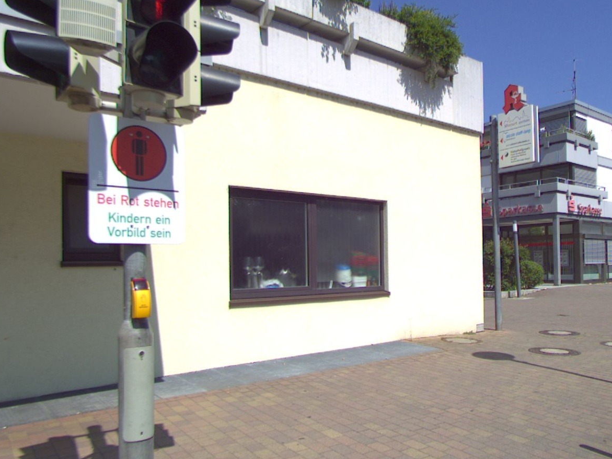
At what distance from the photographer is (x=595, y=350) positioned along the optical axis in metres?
7.76

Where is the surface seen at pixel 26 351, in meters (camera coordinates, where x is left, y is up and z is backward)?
(2.82, -1.21, -5.53)

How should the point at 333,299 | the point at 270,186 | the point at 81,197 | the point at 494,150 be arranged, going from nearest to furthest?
the point at 81,197 → the point at 270,186 → the point at 333,299 → the point at 494,150

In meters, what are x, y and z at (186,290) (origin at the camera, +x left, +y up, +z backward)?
(1.48, -0.74, -6.66)

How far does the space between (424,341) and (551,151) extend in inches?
862

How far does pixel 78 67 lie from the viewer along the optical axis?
95.4 inches

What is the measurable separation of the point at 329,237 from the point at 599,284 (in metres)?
21.4

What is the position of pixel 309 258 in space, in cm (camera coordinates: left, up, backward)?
(-7, -42, -785)

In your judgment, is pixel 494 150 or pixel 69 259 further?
pixel 494 150

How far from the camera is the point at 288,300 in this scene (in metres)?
7.40

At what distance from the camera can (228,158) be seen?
7.12 metres

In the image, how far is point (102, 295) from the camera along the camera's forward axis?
6.11 metres

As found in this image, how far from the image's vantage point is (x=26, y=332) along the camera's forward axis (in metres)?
5.52

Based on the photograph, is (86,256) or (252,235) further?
(252,235)

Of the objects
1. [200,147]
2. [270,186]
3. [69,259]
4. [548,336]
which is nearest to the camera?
[69,259]

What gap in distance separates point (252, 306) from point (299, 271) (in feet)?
3.44

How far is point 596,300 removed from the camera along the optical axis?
17.0 meters

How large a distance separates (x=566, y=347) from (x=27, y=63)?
26.6ft

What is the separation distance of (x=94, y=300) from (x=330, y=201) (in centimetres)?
367

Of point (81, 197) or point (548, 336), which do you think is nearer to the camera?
point (81, 197)

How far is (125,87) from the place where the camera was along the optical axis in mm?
2499

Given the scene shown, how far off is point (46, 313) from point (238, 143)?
3062 millimetres

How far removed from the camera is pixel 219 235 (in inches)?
274
